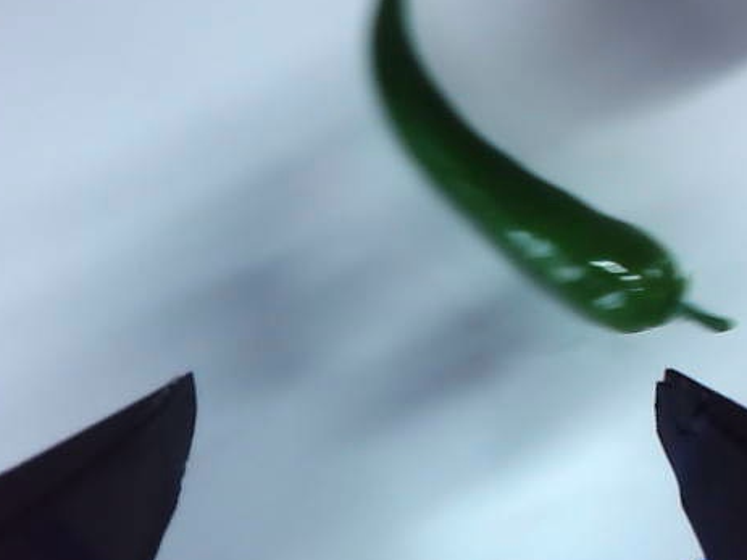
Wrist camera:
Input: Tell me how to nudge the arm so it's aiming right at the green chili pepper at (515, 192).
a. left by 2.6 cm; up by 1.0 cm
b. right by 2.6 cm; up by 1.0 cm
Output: b. right by 2.6 cm; up by 1.0 cm
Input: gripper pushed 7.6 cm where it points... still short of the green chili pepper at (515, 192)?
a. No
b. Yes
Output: b. Yes
